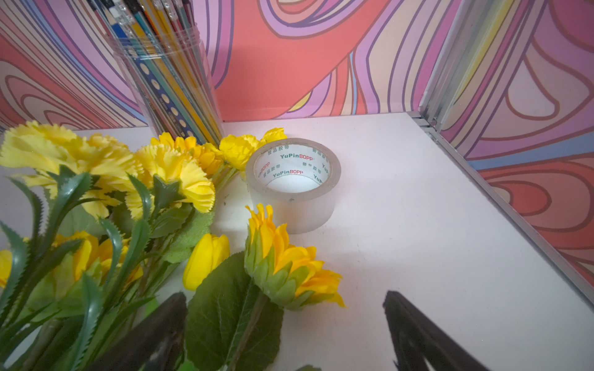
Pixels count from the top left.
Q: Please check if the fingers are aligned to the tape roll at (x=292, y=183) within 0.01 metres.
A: No
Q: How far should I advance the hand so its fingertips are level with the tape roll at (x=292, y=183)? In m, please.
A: 0.172
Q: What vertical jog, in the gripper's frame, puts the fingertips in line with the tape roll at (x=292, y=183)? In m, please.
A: down: 0.027
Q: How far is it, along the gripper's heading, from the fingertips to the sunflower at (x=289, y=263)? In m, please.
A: 0.031
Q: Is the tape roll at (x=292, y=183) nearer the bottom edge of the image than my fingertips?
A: No
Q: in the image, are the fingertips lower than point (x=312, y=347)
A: No
